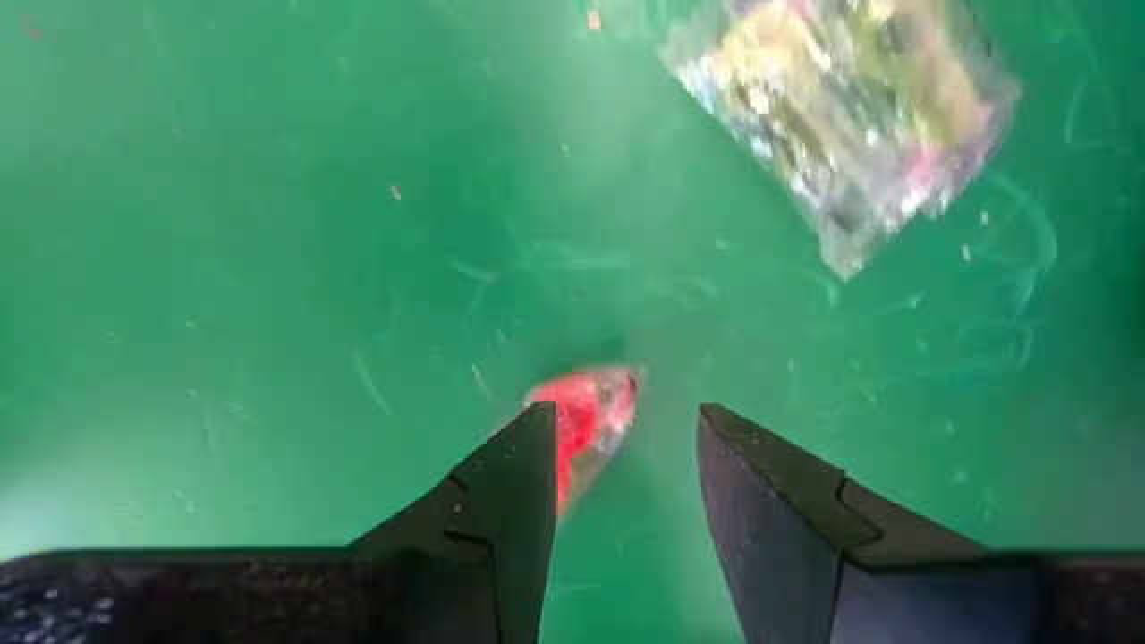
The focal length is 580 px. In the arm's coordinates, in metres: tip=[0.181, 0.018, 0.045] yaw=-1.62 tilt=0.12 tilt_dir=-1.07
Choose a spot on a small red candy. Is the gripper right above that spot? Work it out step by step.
Small red candy: pixel (582, 415)
Spot straight below the gripper: (595, 342)
Error right in the picture ≈ -0.004 m
Error up in the picture ≈ -0.015 m
Picture right, in the arm's axes = (cos(yaw), sin(yaw)) = (cos(-1.62), sin(-1.62)) = (-0.049, -0.999)
Picture up, in the arm's axes = (-sin(yaw), cos(yaw)) = (0.999, -0.049)
Move = error right × picture right + error up × picture up = -0.004 × (-0.049, -0.999) + (-0.015) × (0.999, -0.049) = (-0.015, 0.005) m
Target = tip + move = (0.181, 0.018) + (-0.015, 0.005) = (0.166, 0.023) m
Distance to move = √((-0.015)² + 0.005²) = 0.016 m
Lined up (within 0.02 m)? 0.016 < 0.02, so yes
